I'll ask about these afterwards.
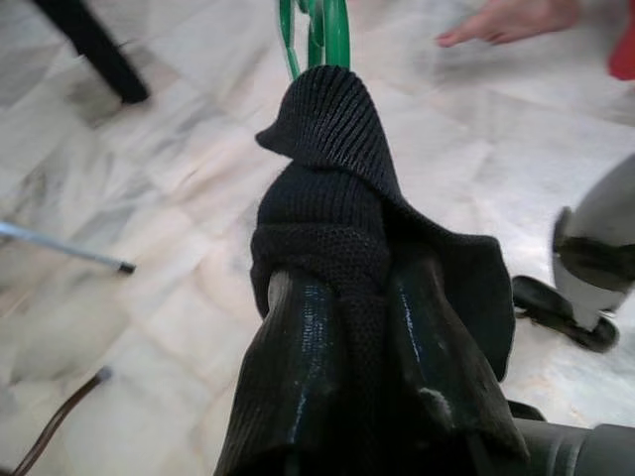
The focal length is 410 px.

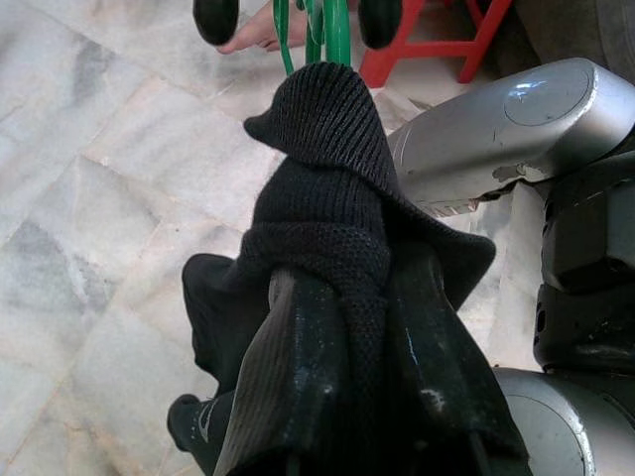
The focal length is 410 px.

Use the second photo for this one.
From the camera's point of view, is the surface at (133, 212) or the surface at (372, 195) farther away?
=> the surface at (133, 212)
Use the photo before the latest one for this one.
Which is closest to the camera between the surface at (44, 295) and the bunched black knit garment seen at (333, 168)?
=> the bunched black knit garment seen at (333, 168)
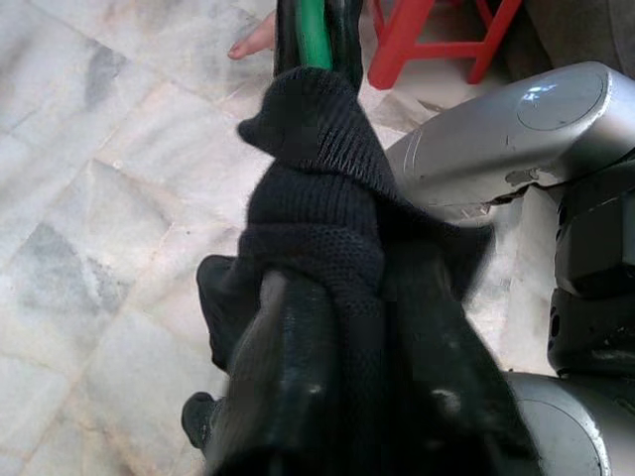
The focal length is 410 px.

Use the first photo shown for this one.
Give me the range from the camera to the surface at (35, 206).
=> 115.1 cm
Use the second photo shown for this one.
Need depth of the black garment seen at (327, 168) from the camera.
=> 8.1 cm
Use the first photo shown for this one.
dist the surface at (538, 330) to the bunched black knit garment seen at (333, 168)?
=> 80.6 cm
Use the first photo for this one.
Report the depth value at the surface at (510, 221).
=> 85.0 cm
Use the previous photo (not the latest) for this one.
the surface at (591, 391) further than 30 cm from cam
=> no
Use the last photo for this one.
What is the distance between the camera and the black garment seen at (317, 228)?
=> 7.3 cm
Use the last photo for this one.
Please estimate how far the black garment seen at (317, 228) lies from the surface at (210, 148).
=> 97.5 cm
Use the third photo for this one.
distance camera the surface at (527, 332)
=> 94.1 cm
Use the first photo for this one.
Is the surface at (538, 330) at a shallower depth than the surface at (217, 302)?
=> yes
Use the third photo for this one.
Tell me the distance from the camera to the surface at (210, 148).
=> 98.4 cm
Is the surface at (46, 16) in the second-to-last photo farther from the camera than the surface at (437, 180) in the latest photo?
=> yes
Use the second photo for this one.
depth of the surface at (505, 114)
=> 27.7 cm
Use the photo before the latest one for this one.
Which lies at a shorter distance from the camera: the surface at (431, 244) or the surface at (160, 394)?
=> the surface at (431, 244)
